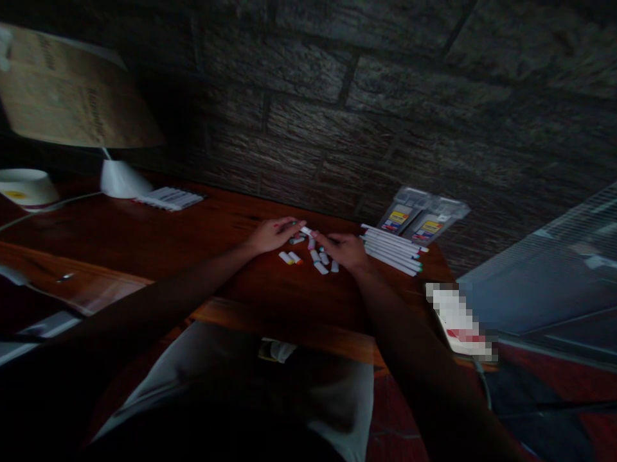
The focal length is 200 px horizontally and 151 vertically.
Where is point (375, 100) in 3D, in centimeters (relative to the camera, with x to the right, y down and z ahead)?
(13.3, -34.3, 40.3)

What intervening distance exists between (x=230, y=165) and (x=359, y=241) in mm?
466

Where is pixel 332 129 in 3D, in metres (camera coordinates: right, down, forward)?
(0.056, -0.303, 0.459)

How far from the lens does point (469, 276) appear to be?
1323mm

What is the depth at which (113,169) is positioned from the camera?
0.462 meters

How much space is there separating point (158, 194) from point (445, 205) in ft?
2.219

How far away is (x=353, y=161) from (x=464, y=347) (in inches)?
20.36

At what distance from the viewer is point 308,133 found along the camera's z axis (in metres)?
0.477

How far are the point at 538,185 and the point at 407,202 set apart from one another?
0.284 m

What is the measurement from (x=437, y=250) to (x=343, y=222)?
0.891 feet

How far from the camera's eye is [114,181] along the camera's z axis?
0.467 m

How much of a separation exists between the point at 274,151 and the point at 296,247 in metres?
0.336

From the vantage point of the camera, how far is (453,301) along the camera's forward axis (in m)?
0.408

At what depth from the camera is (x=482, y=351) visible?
0.287 m

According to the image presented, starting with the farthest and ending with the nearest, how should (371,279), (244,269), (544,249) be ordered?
(544,249)
(244,269)
(371,279)

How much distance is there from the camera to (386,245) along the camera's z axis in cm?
49.8

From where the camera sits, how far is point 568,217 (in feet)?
7.420

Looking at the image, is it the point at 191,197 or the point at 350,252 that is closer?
the point at 350,252

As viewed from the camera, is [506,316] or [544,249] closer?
[506,316]

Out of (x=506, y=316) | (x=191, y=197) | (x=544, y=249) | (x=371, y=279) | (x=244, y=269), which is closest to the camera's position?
(x=371, y=279)

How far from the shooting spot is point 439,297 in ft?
1.304

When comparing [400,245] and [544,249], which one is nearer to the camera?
[400,245]

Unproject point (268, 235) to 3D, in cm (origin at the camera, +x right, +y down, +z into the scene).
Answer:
(-7.2, 1.1, 37.9)
